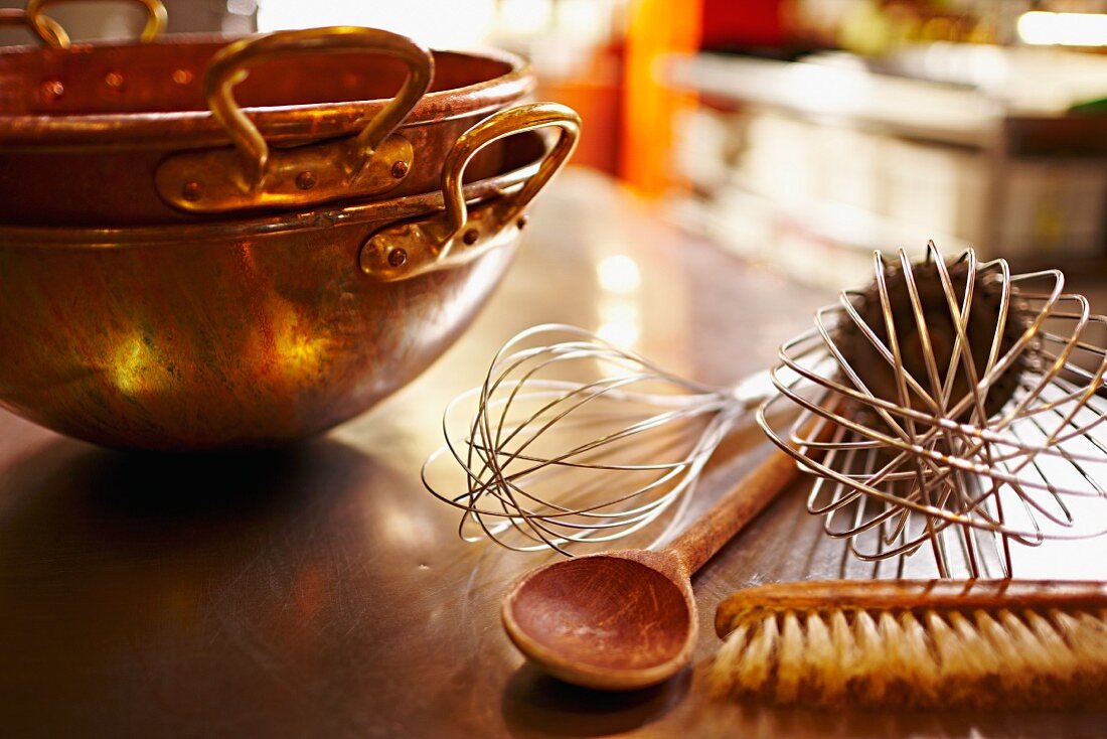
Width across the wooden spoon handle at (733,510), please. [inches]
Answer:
0.6 inches
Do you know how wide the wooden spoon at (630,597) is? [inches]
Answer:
2.1 inches
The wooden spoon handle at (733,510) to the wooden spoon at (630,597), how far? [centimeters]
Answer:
9.7 centimeters
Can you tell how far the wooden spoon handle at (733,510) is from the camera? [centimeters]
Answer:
66.1 centimeters
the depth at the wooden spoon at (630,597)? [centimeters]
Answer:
58.2 centimeters
